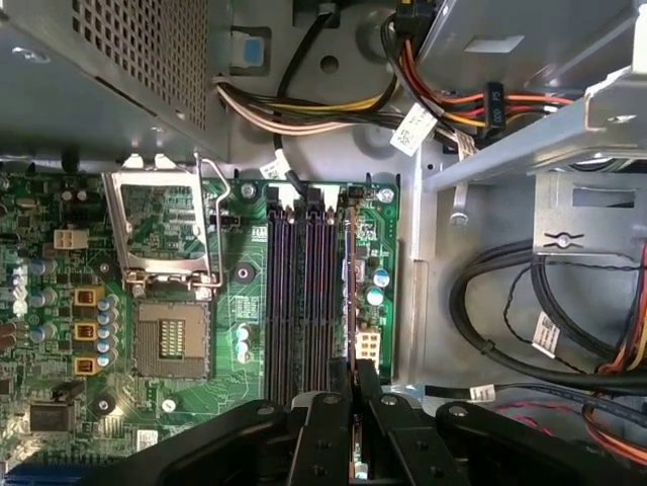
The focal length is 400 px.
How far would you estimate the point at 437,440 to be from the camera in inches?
3.54

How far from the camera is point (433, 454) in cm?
8.4

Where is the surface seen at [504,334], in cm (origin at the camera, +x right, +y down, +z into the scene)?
(10.4, 5.0, 22.7)

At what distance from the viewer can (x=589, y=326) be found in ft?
0.730

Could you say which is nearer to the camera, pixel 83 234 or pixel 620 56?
pixel 620 56

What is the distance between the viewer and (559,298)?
22.3cm

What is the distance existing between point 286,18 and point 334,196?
0.346 feet

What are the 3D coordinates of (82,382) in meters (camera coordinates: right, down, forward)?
(-0.133, 0.074, 0.217)

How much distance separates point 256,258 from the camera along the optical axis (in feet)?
0.697

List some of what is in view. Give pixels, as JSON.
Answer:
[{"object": "ram", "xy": [351, 294]}]

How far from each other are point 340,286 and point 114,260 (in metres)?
0.122

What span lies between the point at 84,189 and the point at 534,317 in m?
0.258

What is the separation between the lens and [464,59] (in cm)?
16.3

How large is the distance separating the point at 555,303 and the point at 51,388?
26.8 cm

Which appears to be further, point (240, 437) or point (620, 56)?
point (620, 56)

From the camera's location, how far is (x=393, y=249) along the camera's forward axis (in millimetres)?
212

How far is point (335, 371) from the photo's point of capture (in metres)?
0.153

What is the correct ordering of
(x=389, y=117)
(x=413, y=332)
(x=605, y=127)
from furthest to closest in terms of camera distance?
(x=413, y=332)
(x=389, y=117)
(x=605, y=127)
